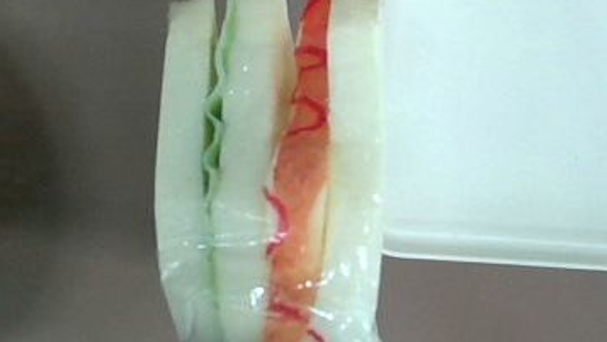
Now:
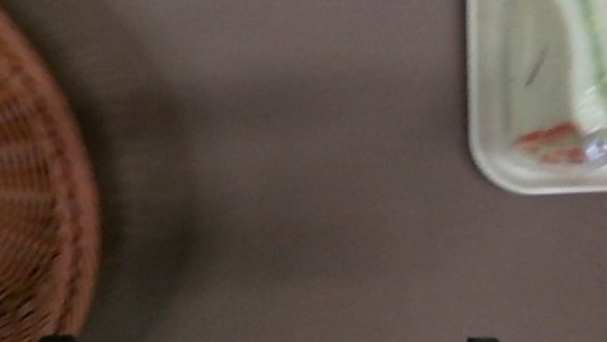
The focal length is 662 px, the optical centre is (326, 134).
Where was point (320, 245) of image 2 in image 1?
hidden
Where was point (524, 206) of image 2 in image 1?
[392, 265]
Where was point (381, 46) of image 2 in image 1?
hidden
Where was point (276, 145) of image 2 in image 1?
hidden
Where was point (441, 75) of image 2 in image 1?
hidden
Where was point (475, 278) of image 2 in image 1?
hidden
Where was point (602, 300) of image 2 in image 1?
out of view
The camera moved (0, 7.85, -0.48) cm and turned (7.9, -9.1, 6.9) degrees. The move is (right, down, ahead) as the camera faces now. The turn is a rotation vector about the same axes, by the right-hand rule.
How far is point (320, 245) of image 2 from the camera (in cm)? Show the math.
Match in image 1: hidden, so can't triangulate
Estimated depth ≈ 38.1 cm
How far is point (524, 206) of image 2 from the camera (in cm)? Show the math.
Match in image 1: (392, 265)
Lens distortion: small
Corrected for the turn = (392, 265) rotated by (-7.9, 9.1, -6.9) degrees = (528, 353)
Parallax in y = 353 − 206 = 147 px
Pixels from centre = 353 − 134 = 219 px
Depth = (focal length × move down − pixels from centre × move ahead) ÷ parallax = (662 × 7.85 − 219 × (-0.48)) ÷ 147 = (5196.7 − (-105.12)) ÷ 147 = 5301.82 ÷ 147 = 36.1 cm
